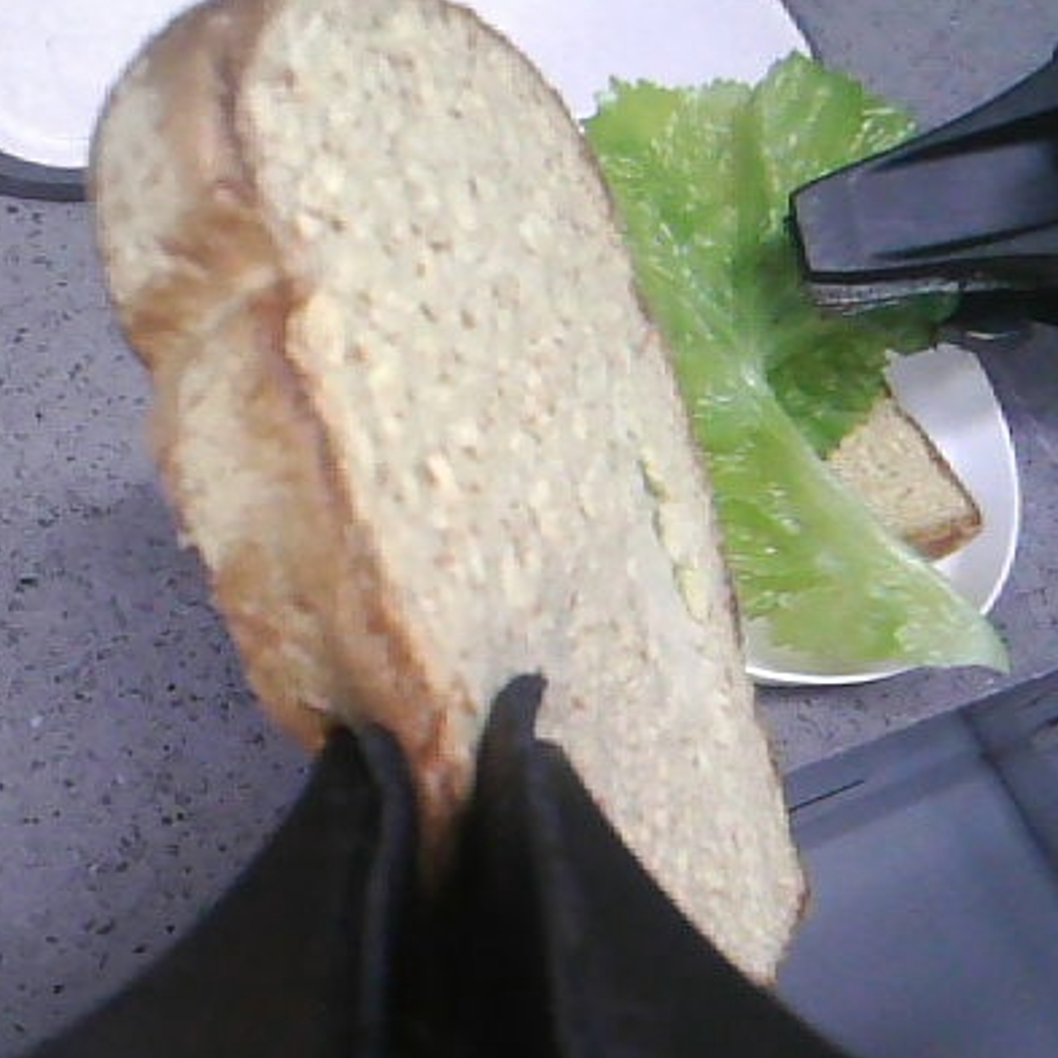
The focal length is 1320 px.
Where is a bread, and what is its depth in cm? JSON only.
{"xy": [889, 461], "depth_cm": 37.4}
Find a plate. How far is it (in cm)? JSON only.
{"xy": [943, 386], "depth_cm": 40.5}
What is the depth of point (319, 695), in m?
0.117
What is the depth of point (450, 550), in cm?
12.4
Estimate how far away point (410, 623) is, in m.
0.114
